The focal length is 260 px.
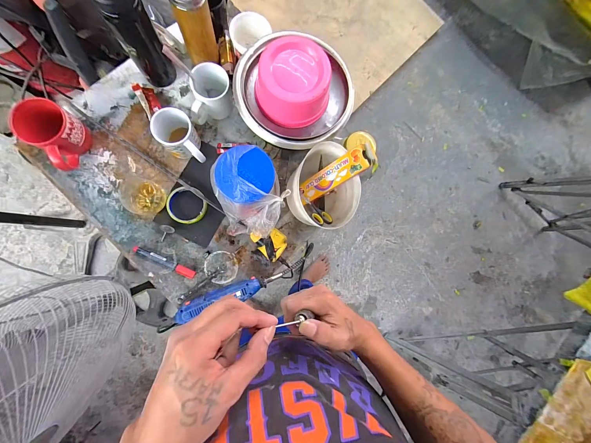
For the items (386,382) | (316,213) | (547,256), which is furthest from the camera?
(547,256)

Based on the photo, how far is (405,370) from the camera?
337 mm

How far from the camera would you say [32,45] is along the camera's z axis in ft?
3.169

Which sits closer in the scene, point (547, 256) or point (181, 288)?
point (181, 288)

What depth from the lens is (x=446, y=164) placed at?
157.2 centimetres

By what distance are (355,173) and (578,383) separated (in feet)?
3.226

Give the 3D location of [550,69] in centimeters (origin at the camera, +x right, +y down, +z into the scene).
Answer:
(153.7, -91.4, 153.8)

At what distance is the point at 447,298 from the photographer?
4.932 ft

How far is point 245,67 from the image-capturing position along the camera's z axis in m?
0.541

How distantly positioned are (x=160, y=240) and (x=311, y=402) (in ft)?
1.625

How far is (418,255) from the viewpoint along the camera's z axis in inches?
59.06

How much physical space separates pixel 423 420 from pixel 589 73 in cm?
215.2

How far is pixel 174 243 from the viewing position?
1.981ft

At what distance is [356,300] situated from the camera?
1411mm

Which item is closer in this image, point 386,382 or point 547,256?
point 386,382

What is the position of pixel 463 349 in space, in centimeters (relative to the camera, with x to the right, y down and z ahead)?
(98.6, 75.2, 150.0)

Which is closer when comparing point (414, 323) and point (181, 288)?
point (181, 288)

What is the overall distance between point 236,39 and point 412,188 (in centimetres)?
127.8

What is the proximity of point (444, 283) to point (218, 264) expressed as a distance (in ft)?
4.632

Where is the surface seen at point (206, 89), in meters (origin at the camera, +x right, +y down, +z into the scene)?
(-0.205, -0.305, 0.590)

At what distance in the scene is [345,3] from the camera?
1563mm

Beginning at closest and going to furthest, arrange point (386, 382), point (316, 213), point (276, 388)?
1. point (276, 388)
2. point (386, 382)
3. point (316, 213)

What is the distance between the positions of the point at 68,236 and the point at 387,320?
1706mm
